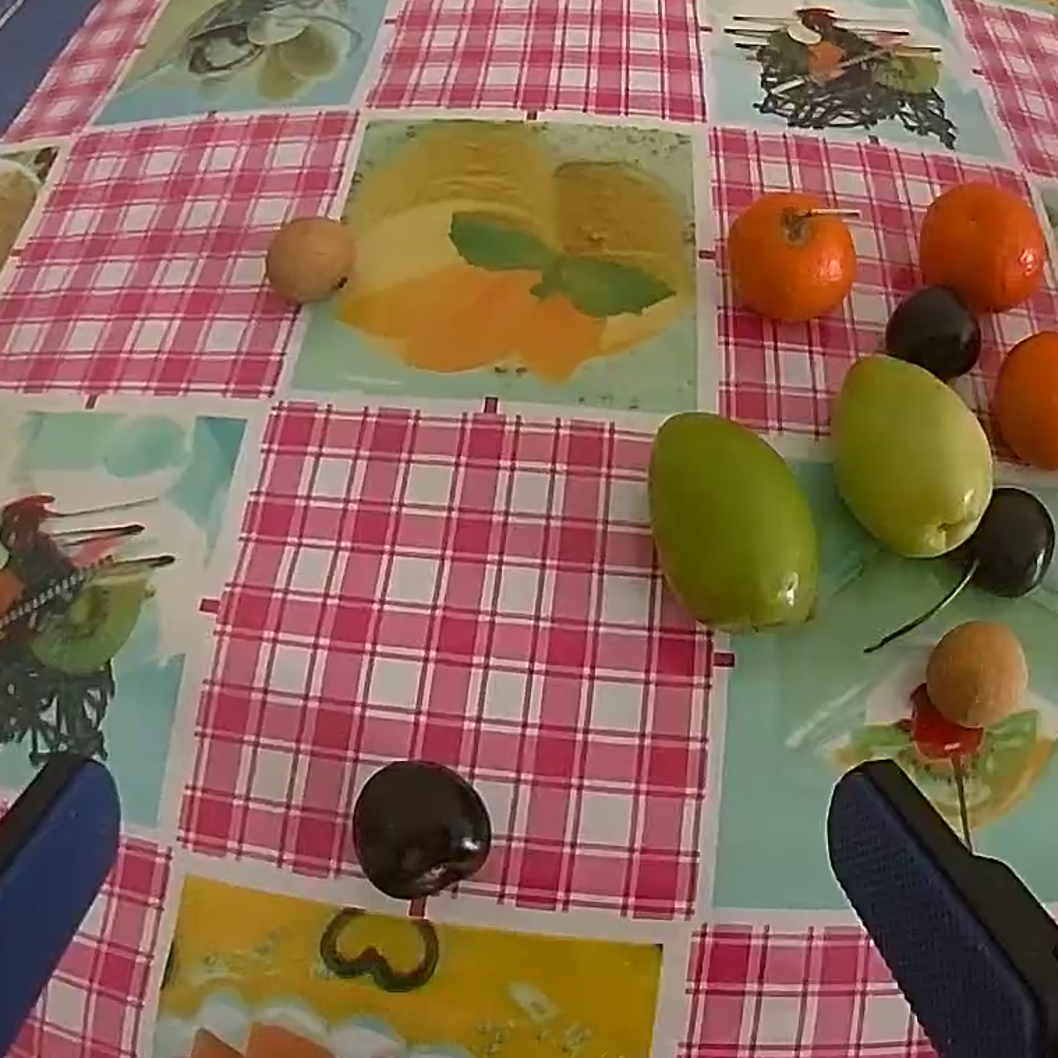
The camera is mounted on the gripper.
How far away from the viewer does the small brown fruit at 308,259 sit?
(A) 9.2 inches (B) 15.2 inches
=> (A)
To grasp the small brown fruit at 308,259, what opening width is needed (inches)?
=> 1.0 inches
What's the depth of the dark fruit at 936,336 in this frame?
(A) 17.2 inches (B) 8.1 inches
=> (B)
